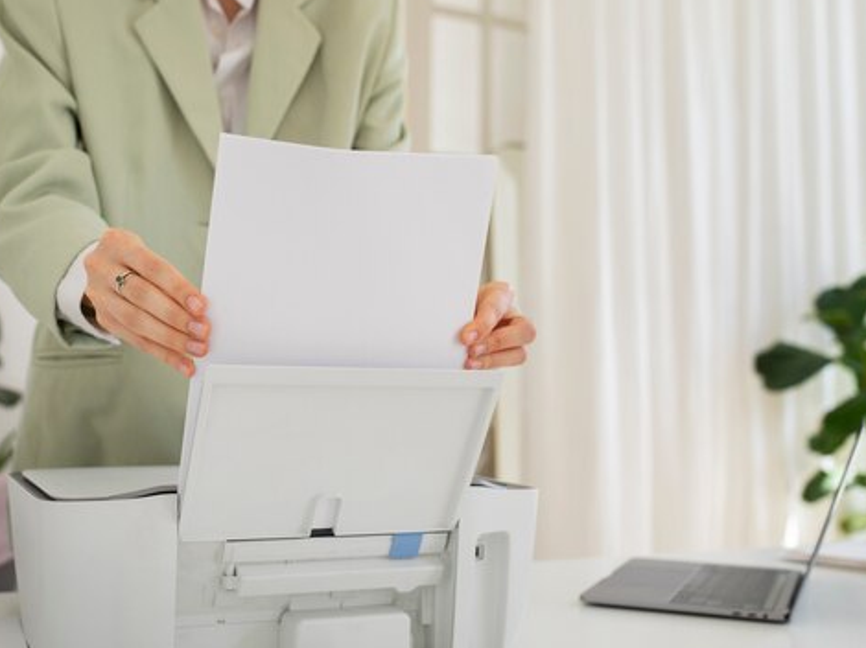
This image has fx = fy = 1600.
the printer lid at [330, 450] estimated length - 0.7ft.
more distant of the laptop keyboard / the white printer - The laptop keyboard.
the printer lid at [330, 450] → the laptop at [713, 580] length - 1.9ft.
farther one between the printer lid at [330, 450] and the laptop - The laptop.
